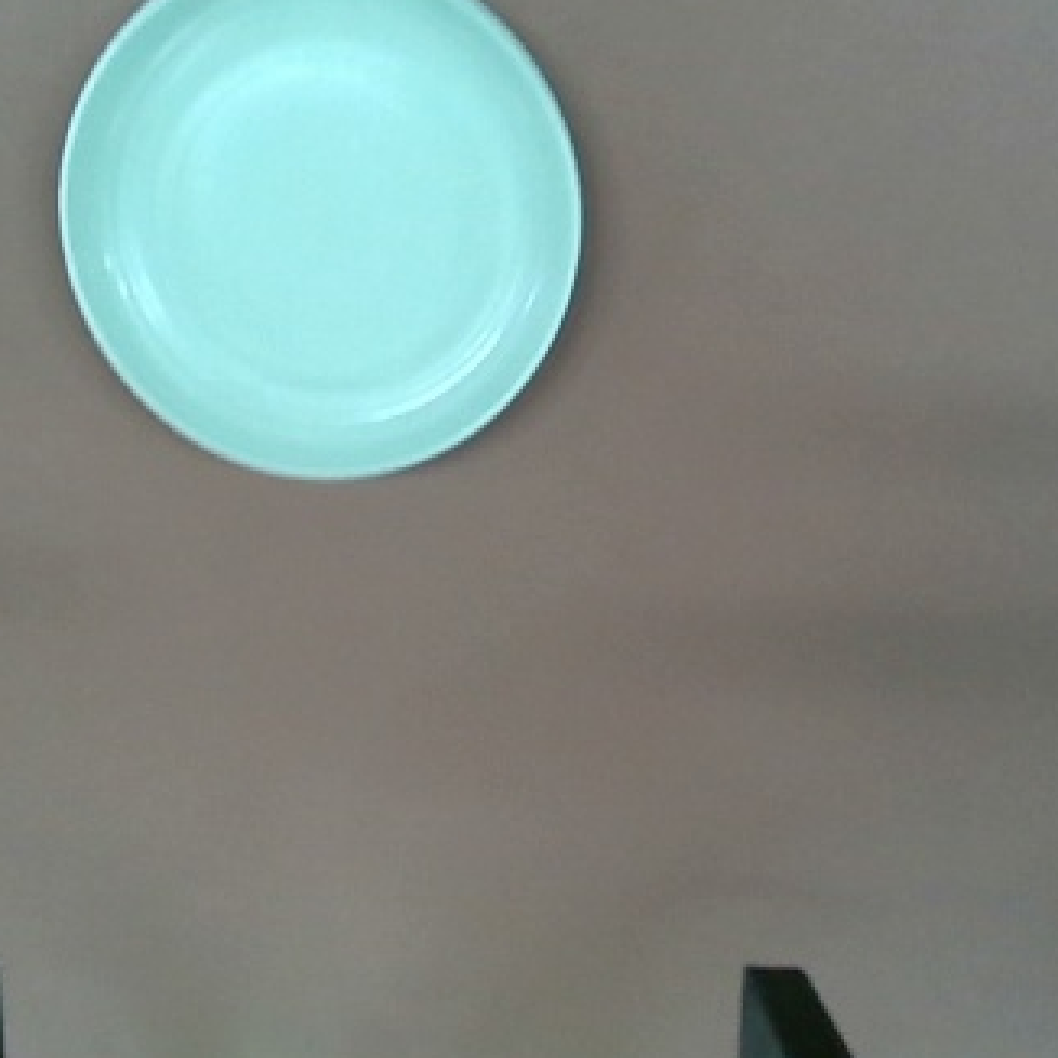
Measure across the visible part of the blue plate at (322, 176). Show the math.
Real span ≈ 19.7 cm
Edges: (60, 210), (579, 210)
Span in pixels = 579 - 60 = 519 px
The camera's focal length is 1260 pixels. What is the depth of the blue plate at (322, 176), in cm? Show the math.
Depth = focal length × real span / span in pixels = 1260 × 19.7 / 519 = 47.8 cm
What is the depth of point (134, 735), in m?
0.586
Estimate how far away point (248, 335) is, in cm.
51.2
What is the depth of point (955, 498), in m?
0.529
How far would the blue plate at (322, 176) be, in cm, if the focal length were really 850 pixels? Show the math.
Depth = focal length × real span / span in pixels = 850 × 19.7 / 519 = 32.3 cm
